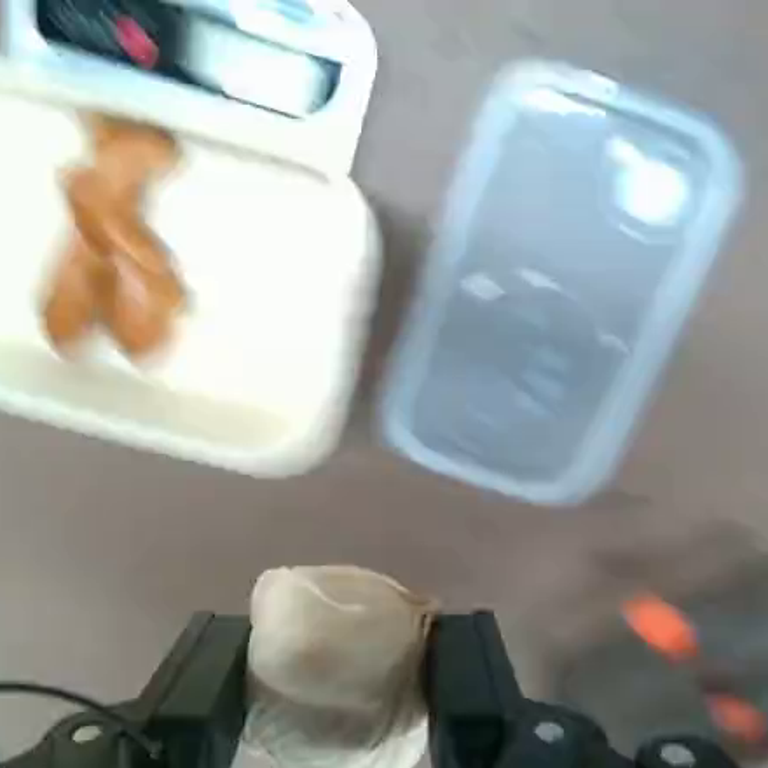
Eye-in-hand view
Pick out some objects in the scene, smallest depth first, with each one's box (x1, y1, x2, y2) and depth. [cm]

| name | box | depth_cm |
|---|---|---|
| white plastic tray | [2, 0, 379, 175] | 28.8 |
| clear plastic container | [381, 63, 742, 504] | 30.1 |

